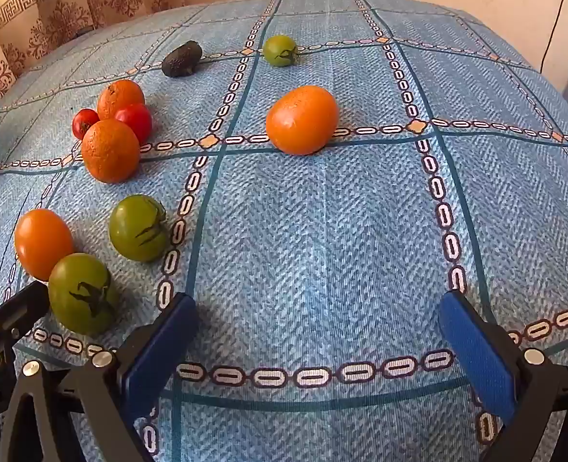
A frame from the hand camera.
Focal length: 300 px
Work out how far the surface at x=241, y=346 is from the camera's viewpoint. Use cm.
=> 10.6cm.
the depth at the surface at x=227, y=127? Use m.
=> 0.178m.
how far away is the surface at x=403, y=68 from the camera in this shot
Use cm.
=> 19.4cm.
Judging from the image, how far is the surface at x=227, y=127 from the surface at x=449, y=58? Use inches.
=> 8.0in.
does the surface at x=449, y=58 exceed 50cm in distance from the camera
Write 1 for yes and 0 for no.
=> 0
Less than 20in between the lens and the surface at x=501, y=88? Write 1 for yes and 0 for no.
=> 1
